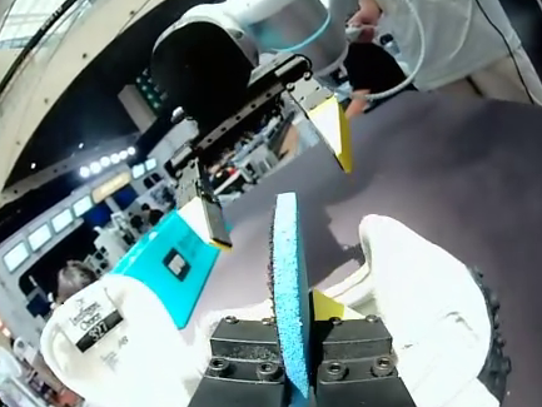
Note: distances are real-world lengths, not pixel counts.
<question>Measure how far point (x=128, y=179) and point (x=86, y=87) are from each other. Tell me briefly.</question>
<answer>That's roughly 2.620m.</answer>
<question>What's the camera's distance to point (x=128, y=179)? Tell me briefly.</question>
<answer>Its depth is about 6.074m.</answer>
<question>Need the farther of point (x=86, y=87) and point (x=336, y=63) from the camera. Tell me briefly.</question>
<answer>Point (x=86, y=87), it's more distant.</answer>
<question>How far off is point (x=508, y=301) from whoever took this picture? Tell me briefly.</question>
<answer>About 0.111m from the camera.</answer>
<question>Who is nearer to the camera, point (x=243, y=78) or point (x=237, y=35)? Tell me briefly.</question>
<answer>Point (x=243, y=78) sits closer.</answer>
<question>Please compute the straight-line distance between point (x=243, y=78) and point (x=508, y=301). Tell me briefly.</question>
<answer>approx 0.253m</answer>
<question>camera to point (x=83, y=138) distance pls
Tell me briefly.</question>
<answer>Looks like 5.243m.</answer>
